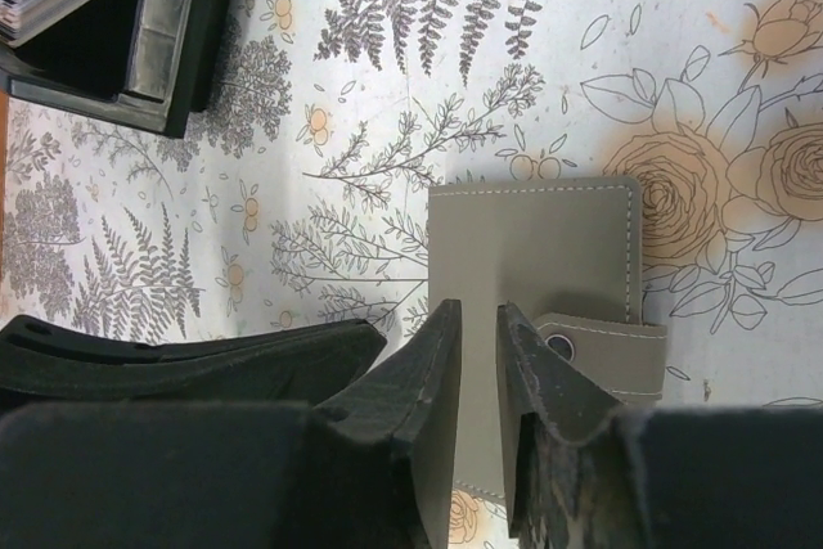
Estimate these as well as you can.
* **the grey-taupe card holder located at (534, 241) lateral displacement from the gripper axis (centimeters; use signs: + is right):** 1.8
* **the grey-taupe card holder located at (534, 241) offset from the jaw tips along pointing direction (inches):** 1.3
